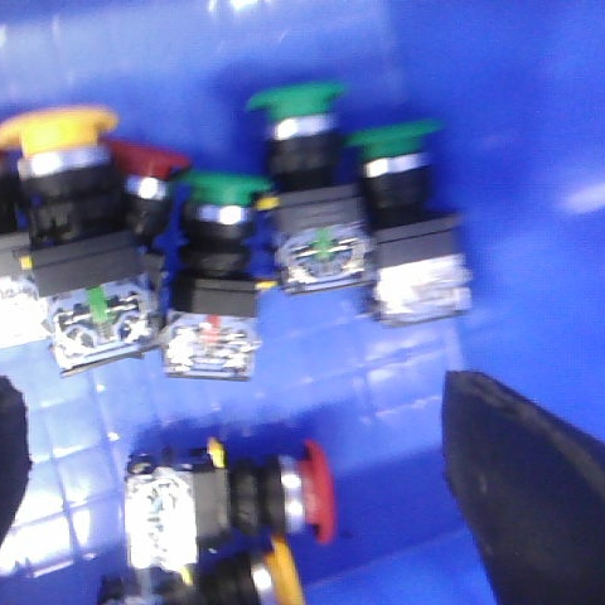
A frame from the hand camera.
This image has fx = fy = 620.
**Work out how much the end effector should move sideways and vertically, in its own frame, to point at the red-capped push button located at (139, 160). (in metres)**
left by 0.030m, up by 0.034m

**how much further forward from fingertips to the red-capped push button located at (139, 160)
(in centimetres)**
12.0cm

